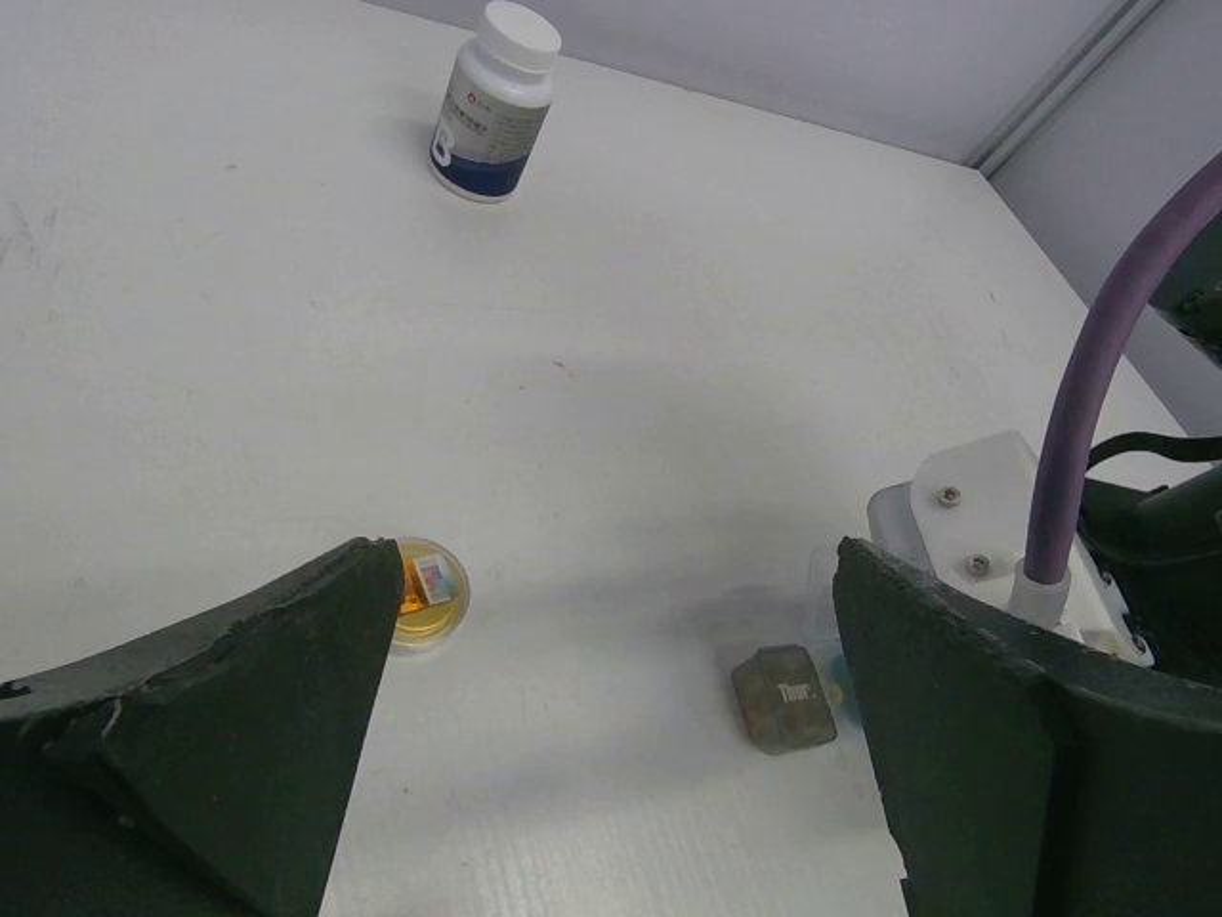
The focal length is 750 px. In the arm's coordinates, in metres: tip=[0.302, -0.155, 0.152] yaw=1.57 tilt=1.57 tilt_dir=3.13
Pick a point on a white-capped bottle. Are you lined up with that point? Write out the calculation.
White-capped bottle: at (495, 104)
Where the gripper would land if lowered vertically: (438, 754)
Error right in the image ≈ -0.036 m, after correcting for the viewing angle (in raw pixels, the point is right of the landing spot)
Error up in the image ≈ 0.282 m
Image right, in the arm's axes = (cos(yaw), sin(yaw)) = (cos(1.57), sin(1.57)) = (0.001, 1.000)
Image up, in the arm's axes = (-sin(yaw), cos(yaw)) = (-1.000, 0.001)
Move = error right × image right + error up × image up = -0.036 × (0.001, 1.000) + 0.282 × (-1.000, 0.001) = (-0.282, -0.036) m
Goal = tip + move = (0.302, -0.155) + (-0.282, -0.036) = (0.020, -0.191) m
Distance to move = √((-0.282)² + (-0.036)²) = 0.284 m
Lined up (within 0.02 m)? 0.284 ≥ 0.02, so no
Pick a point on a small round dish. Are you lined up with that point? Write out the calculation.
Small round dish: at (424, 591)
Where the gripper would land if lowered vertically: (438, 754)
Error right in the image ≈ -0.016 m
Error up in the image ≈ 0.048 m
Image right, in the arm's axes = (cos(yaw), sin(yaw)) = (cos(1.57), sin(1.57)) = (0.001, 1.000)
Image up, in the arm's axes = (-sin(yaw), cos(yaw)) = (-1.000, 0.001)
Move = error right × image right + error up × image up = -0.016 × (0.001, 1.000) + 0.048 × (-1.000, 0.001) = (-0.048, -0.016) m
Goal = tip + move = (0.302, -0.155) + (-0.048, -0.016) = (0.254, -0.171) m
Distance to move = √((-0.048)² + (-0.016)²) = 0.051 m
Lined up (within 0.02 m)? 0.051 ≥ 0.02, so no
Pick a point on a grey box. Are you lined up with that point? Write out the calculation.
Grey box: at (781, 698)
Where the gripper would land if lowered vertically: (438, 754)
Error right in the image ≈ 0.123 m
Error up in the image ≈ 0.033 m
Image right, in the arm's axes = (cos(yaw), sin(yaw)) = (cos(1.57), sin(1.57)) = (0.001, 1.000)
Image up, in the arm's axes = (-sin(yaw), cos(yaw)) = (-1.000, 0.001)
Move = error right × image right + error up × image up = 0.123 × (0.001, 1.000) + 0.033 × (-1.000, 0.001) = (-0.033, 0.123) m
Goal = tip + move = (0.302, -0.155) + (-0.033, 0.123) = (0.269, -0.032) m
Distance to move = √((-0.033)² + 0.123²) = 0.127 m
Lined up (within 0.02 m)? 0.127 ≥ 0.02, so no
